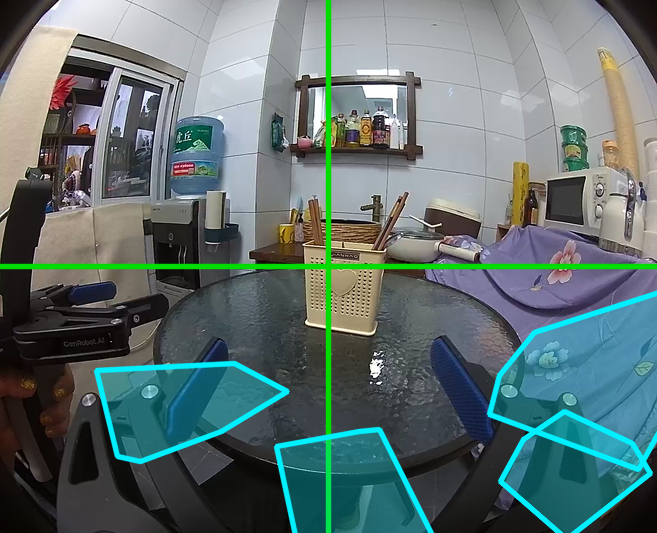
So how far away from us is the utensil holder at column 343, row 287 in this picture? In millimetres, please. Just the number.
432

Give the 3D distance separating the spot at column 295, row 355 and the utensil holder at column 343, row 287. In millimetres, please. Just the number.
141

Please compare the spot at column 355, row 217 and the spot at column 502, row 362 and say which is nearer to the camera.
spot at column 502, row 362

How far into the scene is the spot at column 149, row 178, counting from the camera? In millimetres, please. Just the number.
1041

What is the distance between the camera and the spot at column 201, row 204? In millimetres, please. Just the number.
992

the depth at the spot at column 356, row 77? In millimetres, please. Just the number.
1216

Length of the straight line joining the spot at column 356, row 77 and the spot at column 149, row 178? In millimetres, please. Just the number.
1324

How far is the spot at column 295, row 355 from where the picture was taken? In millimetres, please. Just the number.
372

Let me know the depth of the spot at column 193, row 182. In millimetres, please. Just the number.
1017

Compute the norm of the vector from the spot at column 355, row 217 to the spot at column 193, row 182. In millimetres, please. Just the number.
916

